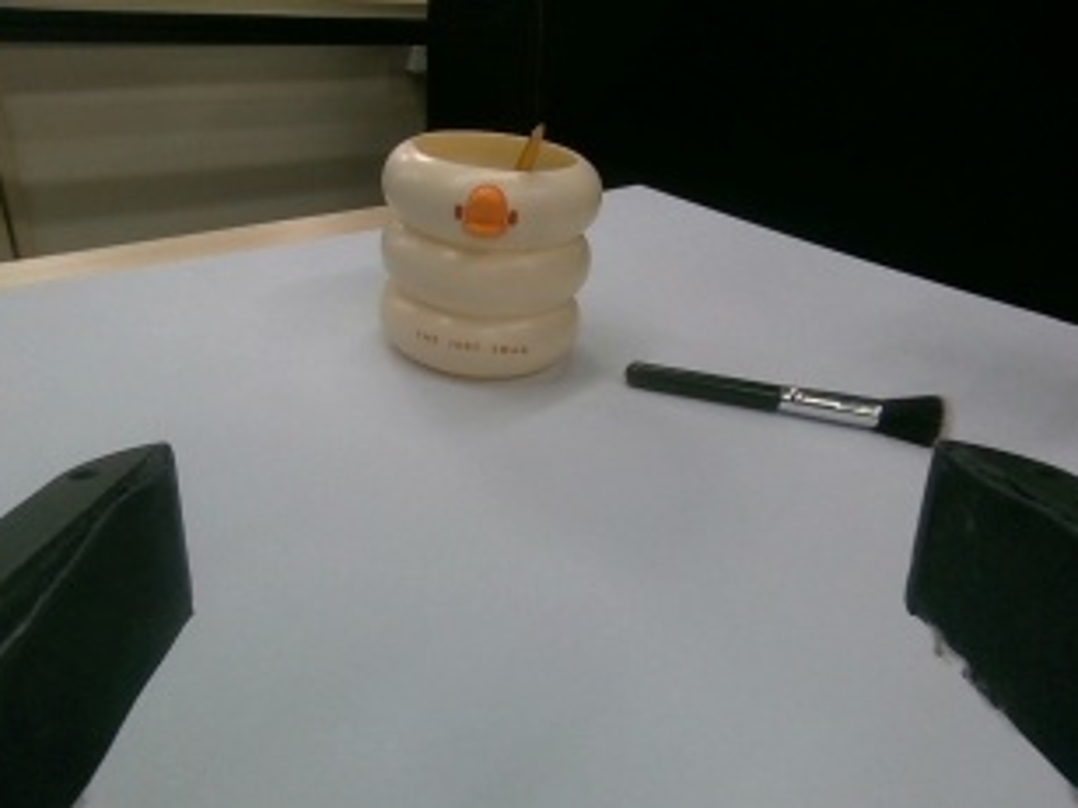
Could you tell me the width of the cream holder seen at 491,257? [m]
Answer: 0.10 meters
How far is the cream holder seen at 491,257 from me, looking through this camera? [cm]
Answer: 33 centimeters
